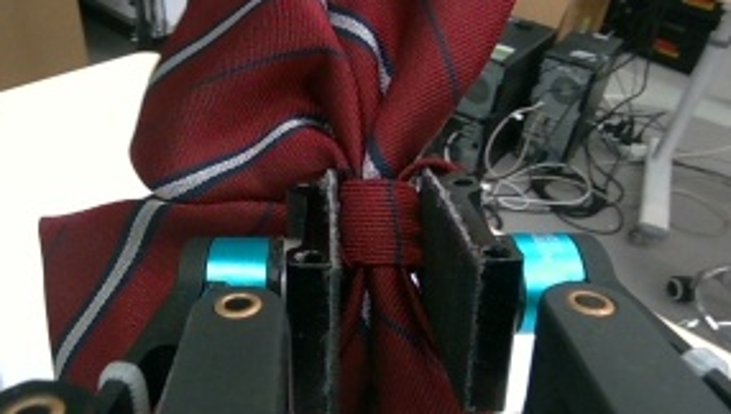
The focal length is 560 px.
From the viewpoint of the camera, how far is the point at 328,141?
97mm

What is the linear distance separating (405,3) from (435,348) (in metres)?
0.063

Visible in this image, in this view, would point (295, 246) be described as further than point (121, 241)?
No

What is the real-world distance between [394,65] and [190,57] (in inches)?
1.51

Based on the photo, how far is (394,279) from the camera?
0.097 meters

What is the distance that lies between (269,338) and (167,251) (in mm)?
48

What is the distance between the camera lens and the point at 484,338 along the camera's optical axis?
0.256 ft

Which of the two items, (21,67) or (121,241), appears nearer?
(121,241)

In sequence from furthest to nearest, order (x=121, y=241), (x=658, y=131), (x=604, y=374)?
(x=658, y=131), (x=121, y=241), (x=604, y=374)

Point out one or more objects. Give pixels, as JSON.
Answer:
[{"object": "dark red silk bow tie", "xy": [330, 83]}]

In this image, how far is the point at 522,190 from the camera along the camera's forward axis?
163.0cm

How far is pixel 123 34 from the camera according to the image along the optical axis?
209.3 centimetres

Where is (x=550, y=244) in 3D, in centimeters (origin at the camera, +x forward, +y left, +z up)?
(8.9, -2.9, -0.6)

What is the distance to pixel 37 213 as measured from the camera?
377 mm

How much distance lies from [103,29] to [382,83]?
2.359 metres

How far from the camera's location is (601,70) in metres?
1.582

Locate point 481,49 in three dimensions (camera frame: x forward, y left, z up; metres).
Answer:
(0.104, -0.021, 0.029)

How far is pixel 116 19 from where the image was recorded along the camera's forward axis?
2081mm
